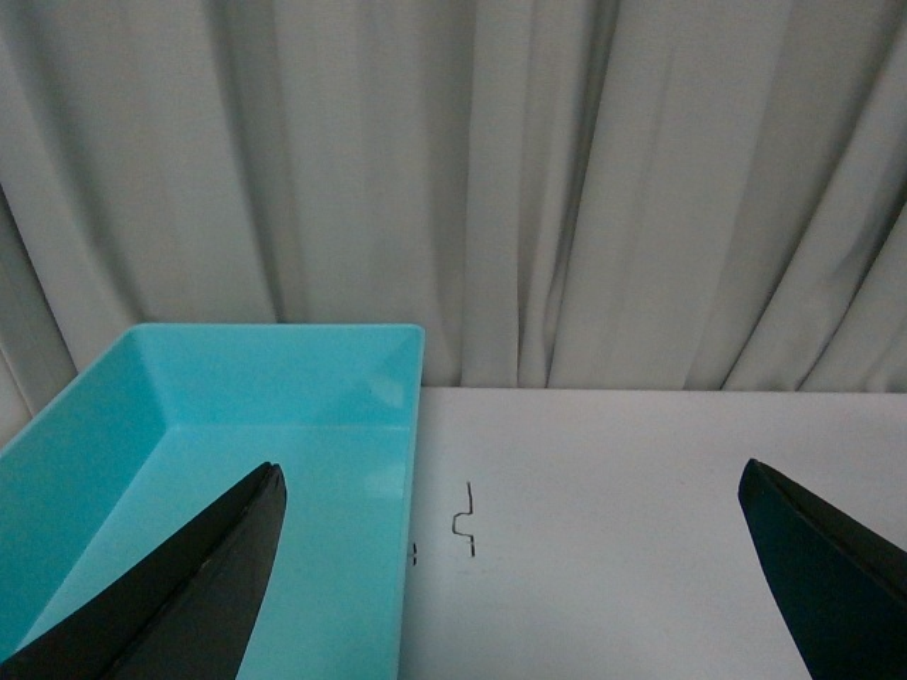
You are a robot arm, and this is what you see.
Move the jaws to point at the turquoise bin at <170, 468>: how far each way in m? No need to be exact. left by 0.24, then down by 0.25
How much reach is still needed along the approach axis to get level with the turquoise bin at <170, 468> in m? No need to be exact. 0.27
